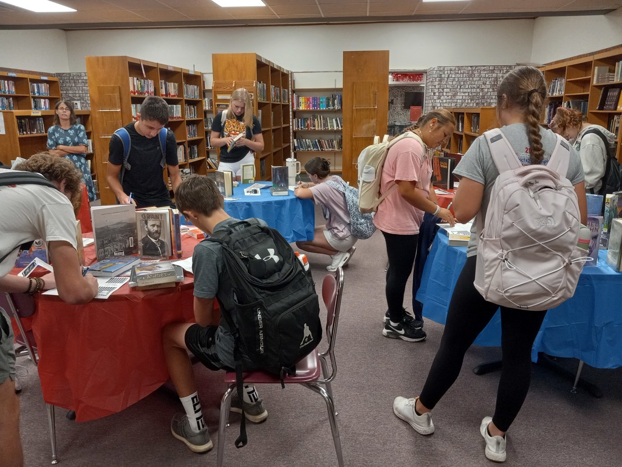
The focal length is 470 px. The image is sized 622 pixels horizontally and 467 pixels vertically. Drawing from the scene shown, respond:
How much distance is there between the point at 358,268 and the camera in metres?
4.67

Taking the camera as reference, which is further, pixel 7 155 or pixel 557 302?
pixel 7 155

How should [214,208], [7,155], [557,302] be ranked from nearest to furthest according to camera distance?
[557,302] → [214,208] → [7,155]

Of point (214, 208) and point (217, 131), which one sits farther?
point (217, 131)

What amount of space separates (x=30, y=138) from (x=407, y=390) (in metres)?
7.45

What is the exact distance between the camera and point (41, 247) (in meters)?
2.28

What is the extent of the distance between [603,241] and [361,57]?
5443mm

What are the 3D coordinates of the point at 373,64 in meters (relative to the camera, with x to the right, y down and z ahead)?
(0.96, -2.58, 7.13)

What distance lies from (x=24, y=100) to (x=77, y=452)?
337 inches

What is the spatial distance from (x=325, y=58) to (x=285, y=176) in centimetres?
627

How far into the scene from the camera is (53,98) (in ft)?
31.0

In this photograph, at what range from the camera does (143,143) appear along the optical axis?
3.46 m

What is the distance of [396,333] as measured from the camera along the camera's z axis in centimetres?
313

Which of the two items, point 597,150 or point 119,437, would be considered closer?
point 119,437

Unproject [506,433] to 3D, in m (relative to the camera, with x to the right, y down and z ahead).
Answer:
(0.90, 0.92, 2.15)

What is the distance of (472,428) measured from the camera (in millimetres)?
2213

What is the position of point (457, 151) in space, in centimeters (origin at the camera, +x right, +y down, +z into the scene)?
(299, -167, 954)

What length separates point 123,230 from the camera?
2354 millimetres

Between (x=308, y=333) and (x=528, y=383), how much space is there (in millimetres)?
902

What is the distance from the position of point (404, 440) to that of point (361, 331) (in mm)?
1154

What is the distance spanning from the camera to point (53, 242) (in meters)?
1.49

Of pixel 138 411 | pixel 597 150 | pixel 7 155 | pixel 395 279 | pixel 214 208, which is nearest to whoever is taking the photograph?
pixel 214 208

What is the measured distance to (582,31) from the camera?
7664 millimetres
